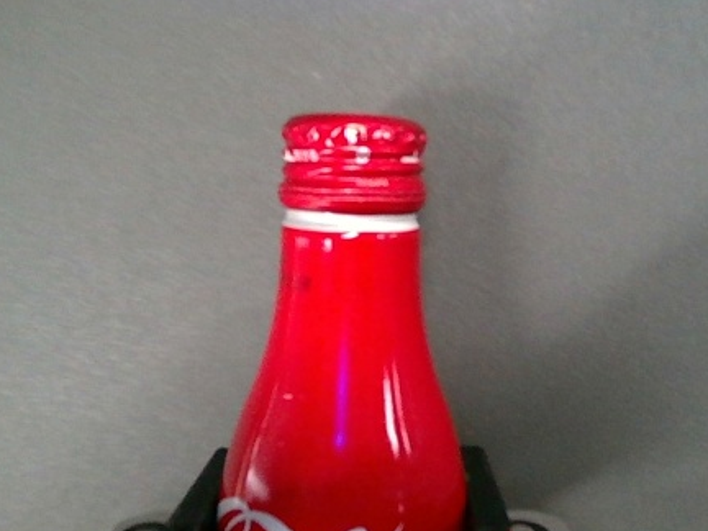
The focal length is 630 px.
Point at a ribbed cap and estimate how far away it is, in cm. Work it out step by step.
Location: (351, 161)
Opposite edges: (284, 161), (421, 167)
Apparent size = sqrt((421 - 284)^2 + (167 - 161)^2) = 137 px
Physical size: about 2.4 cm
Depth = focal length * physical size / apparent size = 630 * 2.4 / 137 = 11.0 cm
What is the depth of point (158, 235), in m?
0.156
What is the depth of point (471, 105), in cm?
14.7
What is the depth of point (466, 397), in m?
0.155
